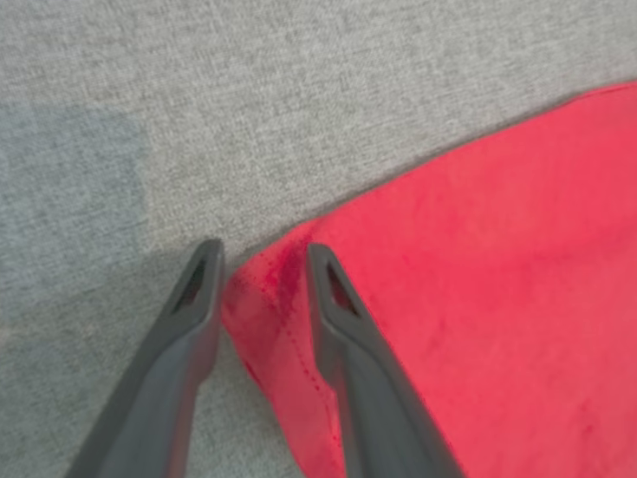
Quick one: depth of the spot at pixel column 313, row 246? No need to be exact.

10 cm

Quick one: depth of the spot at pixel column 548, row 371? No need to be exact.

16 cm

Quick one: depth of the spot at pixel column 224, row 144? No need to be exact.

10 cm

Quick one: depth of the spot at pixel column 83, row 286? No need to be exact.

9 cm

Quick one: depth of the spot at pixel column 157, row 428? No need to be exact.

6 cm

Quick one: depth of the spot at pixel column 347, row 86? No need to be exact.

11 cm

